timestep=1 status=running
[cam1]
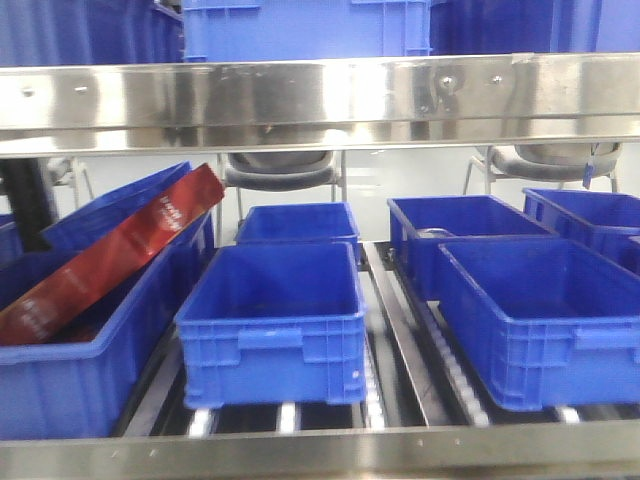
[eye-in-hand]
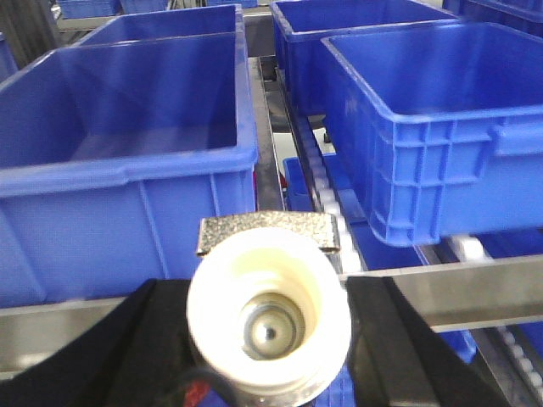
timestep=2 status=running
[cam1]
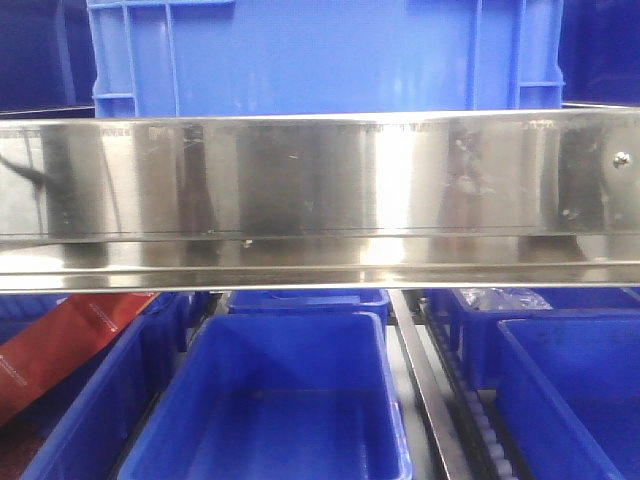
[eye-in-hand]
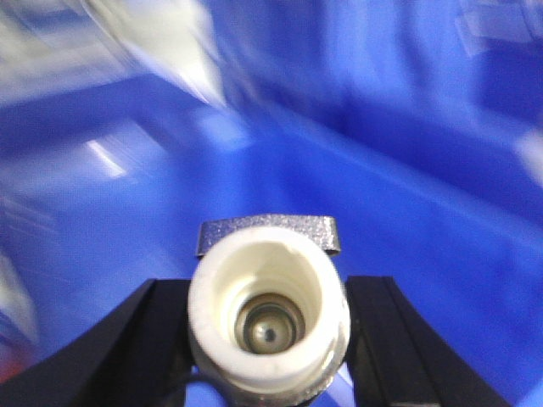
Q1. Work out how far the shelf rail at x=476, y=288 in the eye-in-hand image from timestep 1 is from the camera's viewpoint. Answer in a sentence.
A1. Along the camera's viewing axis, the shelf rail at x=476, y=288 in the eye-in-hand image from timestep 1 is 19.5 in out.

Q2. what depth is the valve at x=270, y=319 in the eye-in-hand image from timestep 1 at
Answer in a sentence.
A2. The picture puts the valve at x=270, y=319 in the eye-in-hand image from timestep 1 at a depth of 4.2 in.

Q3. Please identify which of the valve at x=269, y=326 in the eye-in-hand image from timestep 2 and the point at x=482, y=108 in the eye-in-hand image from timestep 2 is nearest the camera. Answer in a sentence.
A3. Between the valve at x=269, y=326 in the eye-in-hand image from timestep 2 and the point at x=482, y=108 in the eye-in-hand image from timestep 2, the one more in the foreground is the valve at x=269, y=326 in the eye-in-hand image from timestep 2.

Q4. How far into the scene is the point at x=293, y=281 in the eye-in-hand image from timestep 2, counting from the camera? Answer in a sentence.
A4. The depth of the point at x=293, y=281 in the eye-in-hand image from timestep 2 is 4.0 in.

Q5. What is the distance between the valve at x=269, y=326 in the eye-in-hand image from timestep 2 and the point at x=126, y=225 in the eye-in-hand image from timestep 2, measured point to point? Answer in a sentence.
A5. Between the valve at x=269, y=326 in the eye-in-hand image from timestep 2 and the point at x=126, y=225 in the eye-in-hand image from timestep 2, the distance is 15.8 in.

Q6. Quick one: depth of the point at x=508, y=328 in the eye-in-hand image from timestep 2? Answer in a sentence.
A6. The point at x=508, y=328 in the eye-in-hand image from timestep 2 is at a depth of 13.3 in.

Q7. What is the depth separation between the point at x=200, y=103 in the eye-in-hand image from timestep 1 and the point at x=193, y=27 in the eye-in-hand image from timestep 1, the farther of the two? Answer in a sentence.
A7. Along the optical axis, the point at x=193, y=27 in the eye-in-hand image from timestep 1 is offset behind the point at x=200, y=103 in the eye-in-hand image from timestep 1 by 11.0 in.

